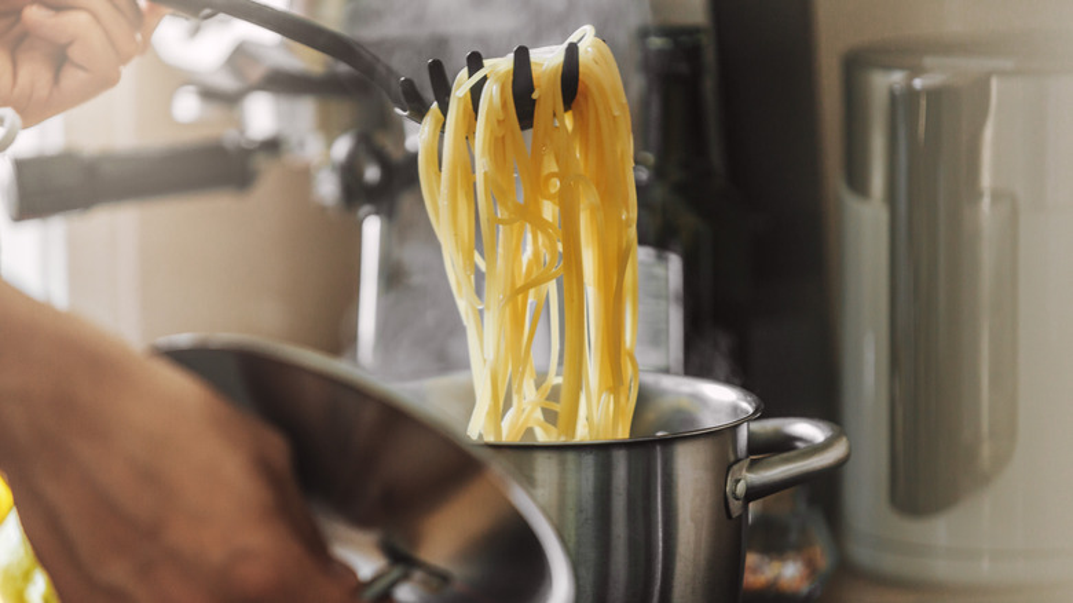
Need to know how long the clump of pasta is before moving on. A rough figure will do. 20 cm.
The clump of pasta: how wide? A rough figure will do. 10 cm.
